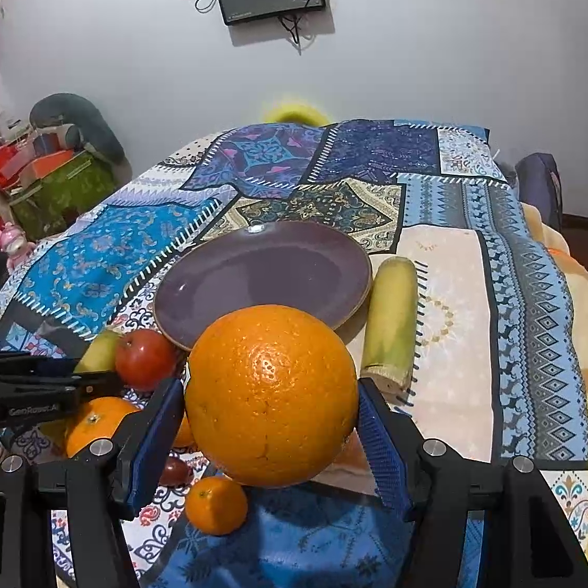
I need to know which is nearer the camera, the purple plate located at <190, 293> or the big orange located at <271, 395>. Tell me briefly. The big orange is closer.
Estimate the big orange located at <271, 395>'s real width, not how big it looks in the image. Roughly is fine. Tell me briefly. 6 centimetres
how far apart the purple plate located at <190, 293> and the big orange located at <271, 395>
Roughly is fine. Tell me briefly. ~22 centimetres
